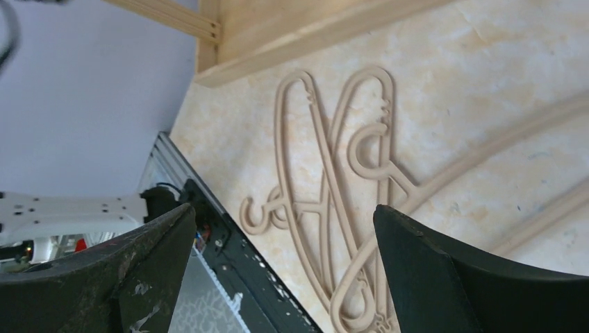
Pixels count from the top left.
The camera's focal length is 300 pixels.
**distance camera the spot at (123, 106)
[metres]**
About 0.729 metres.

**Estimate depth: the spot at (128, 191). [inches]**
About 34.0 inches.

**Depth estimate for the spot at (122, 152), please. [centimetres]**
About 79.0 centimetres.

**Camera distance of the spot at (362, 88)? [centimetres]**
About 44.7 centimetres.

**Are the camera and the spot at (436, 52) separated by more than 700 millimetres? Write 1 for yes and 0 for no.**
0

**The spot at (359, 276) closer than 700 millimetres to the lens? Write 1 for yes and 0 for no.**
1

